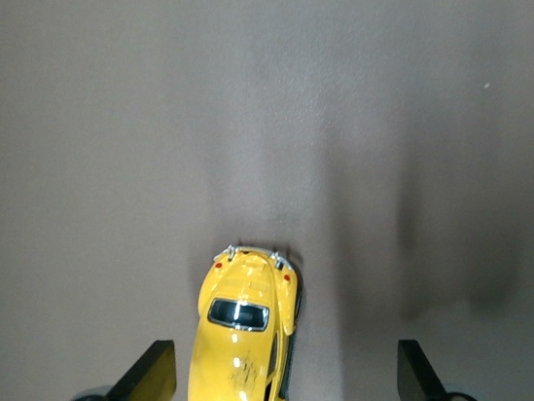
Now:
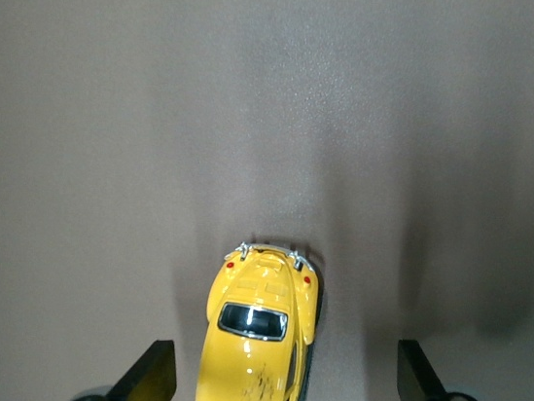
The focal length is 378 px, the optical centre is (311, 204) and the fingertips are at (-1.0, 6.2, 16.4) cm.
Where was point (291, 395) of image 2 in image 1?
[273, 379]
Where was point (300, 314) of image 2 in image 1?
[280, 308]
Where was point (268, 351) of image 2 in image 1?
[252, 340]
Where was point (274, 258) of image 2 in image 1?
[258, 259]
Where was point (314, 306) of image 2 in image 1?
[293, 300]
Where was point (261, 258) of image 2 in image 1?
[246, 259]
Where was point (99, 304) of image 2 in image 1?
[101, 301]
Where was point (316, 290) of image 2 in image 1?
[295, 286]
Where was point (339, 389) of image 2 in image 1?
[318, 375]
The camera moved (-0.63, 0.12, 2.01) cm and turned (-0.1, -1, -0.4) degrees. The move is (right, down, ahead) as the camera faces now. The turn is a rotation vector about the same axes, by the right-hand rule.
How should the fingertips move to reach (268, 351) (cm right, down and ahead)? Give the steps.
In image 1: (252, 340)
Lens distortion: small, but the shift is too small to rely on once the turn is undone
Estimated depth ~ 13.5 cm
Right of the camera = (x - centre x) * depth / focal length = (268 - 311) * 13.5 / 378 = -1.5 cm
Down from the camera = (y - centre y) * depth / focal length = (351 - 204) * 13.5 / 378 = 5.2 cm
From the fingertips = (right, down, depth) - fingertips = (-1.5, 5.2, 13.5) - (-1.0, 6.2, 16.4) = (-0.5, -1.0, -2.9) cm
If I closed now, would that point be between the fingertips? maybe
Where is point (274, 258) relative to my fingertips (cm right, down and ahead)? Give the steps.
In image 1: (258, 259)
Lens distortion: small
Without the rotation = (258, 259) rotated by (0.1, 1, 0.4) degrees = (264, 258)
Shift in x = 264 - 274 = -10 px
Pixels from centre = 264 - 311 = -47 px
Depth = (focal length * move right - pixels from centre * move ahead) / shift = (378 * (-0.63) - (-47) * 2.01) / (-10) = (-238.14 - (-94.47)) / (-10) = -143.67 / (-10) = 14.4 cm
Right of the camera = (x - centre x) * depth / focal length = (274 - 311) * 14.4 / 378 = -1.4 cm
Down from the camera = (y - centre y) * depth / focal length = (258 - 204) * 14.4 / 378 = 2.1 cm
From the fingertips = (right, down, depth) - fingertips = (-1.4, 2.1, 14.4) - (-1.0, 6.2, 16.4) = (-0.4, -4.1, -2.0) cm
If I closed now, would that point be between the fingertips? no
